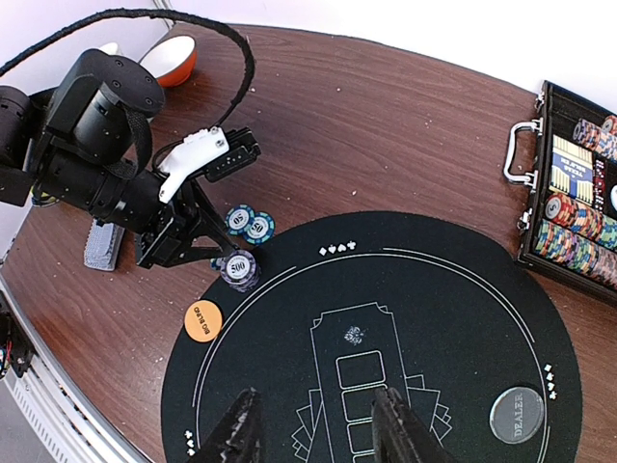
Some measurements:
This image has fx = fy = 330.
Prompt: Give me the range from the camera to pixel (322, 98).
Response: 45.5 cm from the camera.

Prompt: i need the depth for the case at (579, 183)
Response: It's roughly 31.1 cm from the lens.

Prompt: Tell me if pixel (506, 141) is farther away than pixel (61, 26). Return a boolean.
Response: False

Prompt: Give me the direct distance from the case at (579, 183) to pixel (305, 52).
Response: About 46.7 cm apart.

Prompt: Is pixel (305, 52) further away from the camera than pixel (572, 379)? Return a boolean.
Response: True

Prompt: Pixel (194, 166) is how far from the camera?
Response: I'd say 25.7 cm.

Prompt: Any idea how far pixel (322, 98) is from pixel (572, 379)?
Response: Close to 49.1 cm.

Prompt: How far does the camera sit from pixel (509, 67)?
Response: It's about 40.1 cm away.

